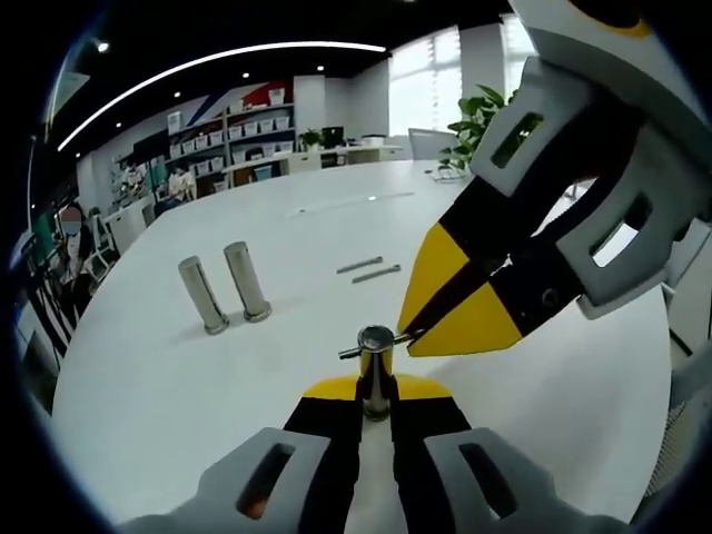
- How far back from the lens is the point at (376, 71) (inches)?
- 134.2 in.
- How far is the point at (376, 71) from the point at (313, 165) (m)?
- It comes to 2.979 m.
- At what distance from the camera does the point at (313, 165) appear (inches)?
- About 97.6 in from the camera.
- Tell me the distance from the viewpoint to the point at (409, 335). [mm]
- It's 94 mm away.
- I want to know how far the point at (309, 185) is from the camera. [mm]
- Maybe 656 mm.
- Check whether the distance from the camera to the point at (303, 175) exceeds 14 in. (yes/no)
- yes
